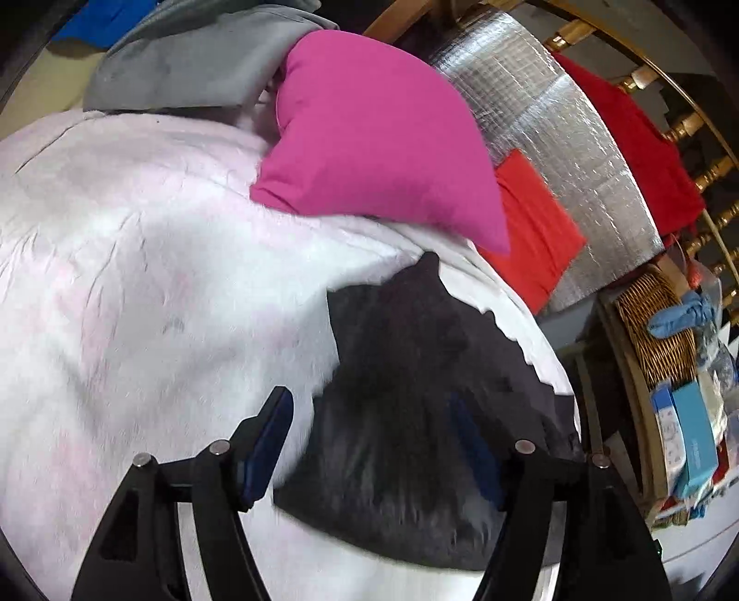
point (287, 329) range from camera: 18.9 cm
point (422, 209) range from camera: 33.9 cm
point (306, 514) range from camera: 12.5 cm
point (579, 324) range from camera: 98.8 cm
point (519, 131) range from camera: 66.1 cm
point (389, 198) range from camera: 31.1 cm
